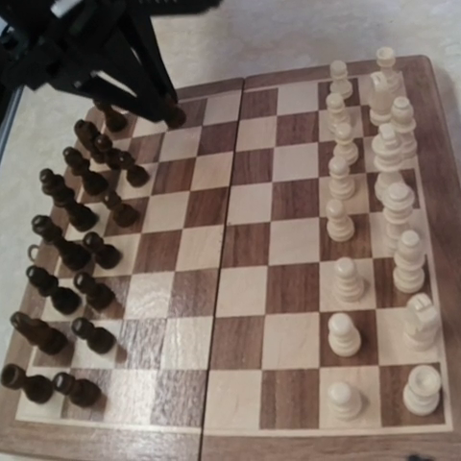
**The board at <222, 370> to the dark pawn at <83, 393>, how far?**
79 mm.

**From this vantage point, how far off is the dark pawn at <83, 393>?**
250 mm.

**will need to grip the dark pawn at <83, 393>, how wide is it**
13 mm.

